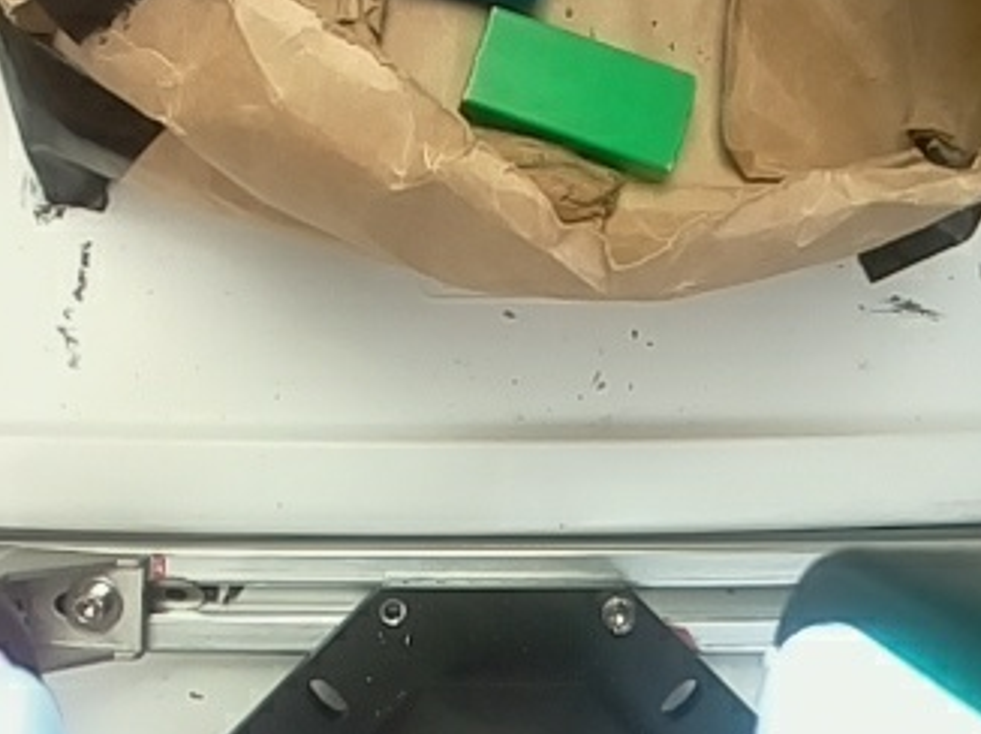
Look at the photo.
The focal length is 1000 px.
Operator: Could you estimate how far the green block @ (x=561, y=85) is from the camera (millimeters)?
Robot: approx. 271 millimeters
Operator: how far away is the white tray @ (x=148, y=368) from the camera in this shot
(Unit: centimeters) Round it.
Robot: approx. 28 centimeters
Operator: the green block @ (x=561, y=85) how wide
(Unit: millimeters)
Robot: approx. 30 millimeters
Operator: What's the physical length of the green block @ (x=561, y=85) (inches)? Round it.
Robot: approx. 2 inches
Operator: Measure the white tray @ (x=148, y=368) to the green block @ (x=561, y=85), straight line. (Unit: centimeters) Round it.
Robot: approx. 14 centimeters
